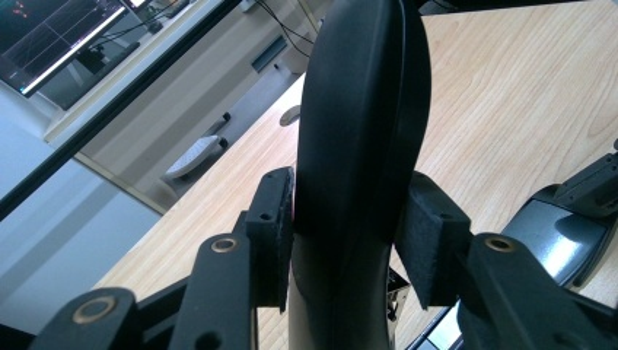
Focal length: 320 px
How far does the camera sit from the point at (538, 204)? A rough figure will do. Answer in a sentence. Looking through the camera, the point at (538, 204) is about 22 cm away.
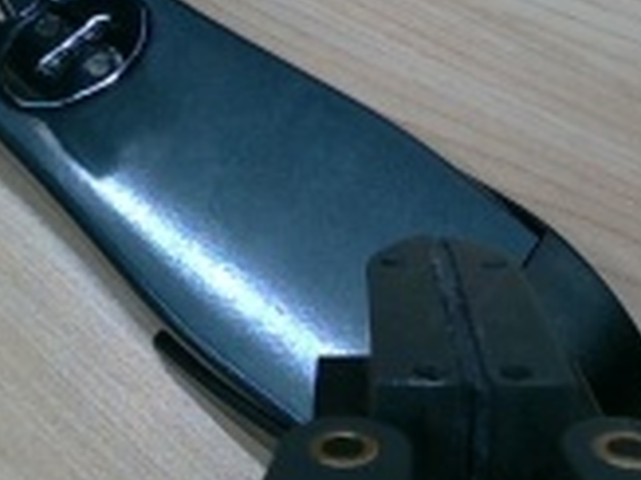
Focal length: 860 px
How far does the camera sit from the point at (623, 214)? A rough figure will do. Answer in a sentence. Looking through the camera, the point at (623, 214) is about 14 cm away.
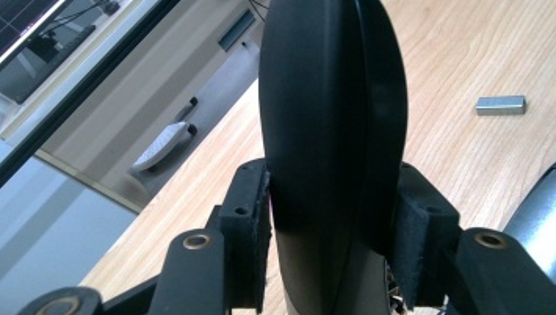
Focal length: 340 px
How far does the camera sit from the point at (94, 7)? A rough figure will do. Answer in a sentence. Looking through the camera, the point at (94, 7) is about 167 cm away.
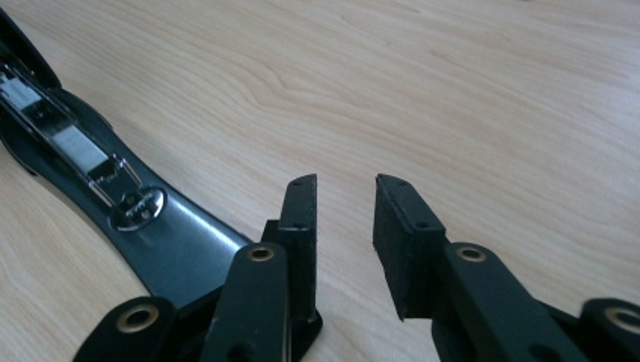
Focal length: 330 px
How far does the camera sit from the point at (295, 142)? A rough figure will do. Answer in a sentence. Looking through the camera, the point at (295, 142) is about 22 cm away.
